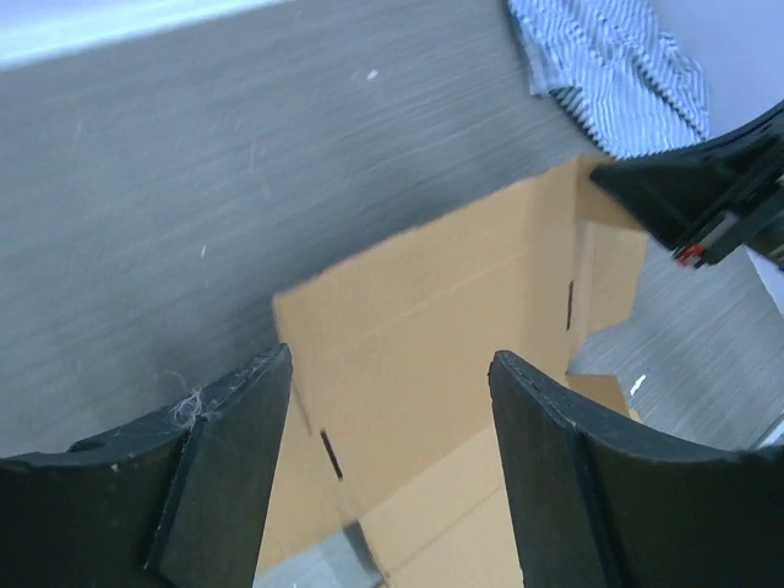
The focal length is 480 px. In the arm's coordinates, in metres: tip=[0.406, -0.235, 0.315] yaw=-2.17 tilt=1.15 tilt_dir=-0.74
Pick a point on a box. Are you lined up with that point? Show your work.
Box: at (527, 270)
Where the gripper would land if lowered straight down: (303, 384)
Error right in the picture ≈ 0.170 m
Error up in the picture ≈ 0.095 m
Picture right, in the arm's axes = (cos(yaw), sin(yaw)) = (cos(-2.17), sin(-2.17)) = (-0.564, -0.826)
Picture up, in the arm's axes = (-sin(yaw), cos(yaw)) = (0.826, -0.564)
Move = error right * picture right + error up * picture up = 0.170 * (-0.564, -0.826) + 0.095 * (0.826, -0.564) = (-0.017, -0.194) m
Target = tip + move = (0.406, -0.235) + (-0.017, -0.194) = (0.389, -0.429) m
Length of the move = sqrt((-0.017)^2 + (-0.194)^2) = 0.195 m
Lined up (within 0.02 m)? 0.195 >= 0.02, so no
